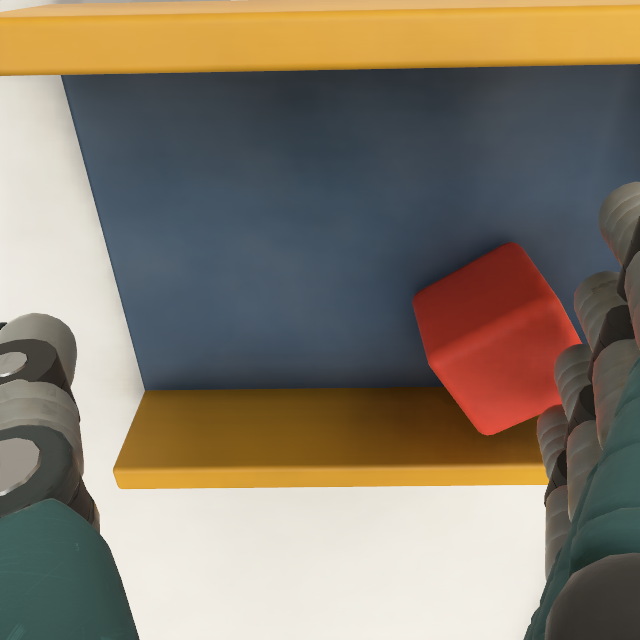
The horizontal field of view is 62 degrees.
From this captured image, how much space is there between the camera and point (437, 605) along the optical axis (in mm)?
347

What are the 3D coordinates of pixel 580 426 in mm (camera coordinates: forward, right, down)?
(124, 61, 25)

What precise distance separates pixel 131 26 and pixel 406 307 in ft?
0.444

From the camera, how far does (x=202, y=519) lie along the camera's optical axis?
11.67 inches

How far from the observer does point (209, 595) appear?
0.341m

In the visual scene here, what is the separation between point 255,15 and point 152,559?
0.997 ft

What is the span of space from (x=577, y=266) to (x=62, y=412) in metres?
0.181

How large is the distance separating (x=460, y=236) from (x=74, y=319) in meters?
0.159

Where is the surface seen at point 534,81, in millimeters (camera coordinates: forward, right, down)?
(165, 67, -74)

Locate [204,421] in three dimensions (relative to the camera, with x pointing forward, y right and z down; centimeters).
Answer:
(22.0, -4.8, 4.2)

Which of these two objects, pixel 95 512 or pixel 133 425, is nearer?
pixel 95 512

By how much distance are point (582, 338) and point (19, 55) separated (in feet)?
0.703

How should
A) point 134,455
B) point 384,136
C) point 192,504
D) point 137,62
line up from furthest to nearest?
point 192,504, point 134,455, point 384,136, point 137,62

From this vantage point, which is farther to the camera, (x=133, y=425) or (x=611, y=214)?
(x=133, y=425)

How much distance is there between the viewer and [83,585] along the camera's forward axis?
0.255 ft

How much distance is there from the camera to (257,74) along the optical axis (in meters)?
0.164

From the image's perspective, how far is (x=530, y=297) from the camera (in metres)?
0.163

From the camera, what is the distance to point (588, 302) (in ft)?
0.423

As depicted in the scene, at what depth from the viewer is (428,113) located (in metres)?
0.170

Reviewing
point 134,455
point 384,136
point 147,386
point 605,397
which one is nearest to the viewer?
point 605,397

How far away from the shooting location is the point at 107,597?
7.9cm

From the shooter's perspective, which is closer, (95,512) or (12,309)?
(95,512)

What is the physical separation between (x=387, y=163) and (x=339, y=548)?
0.229m
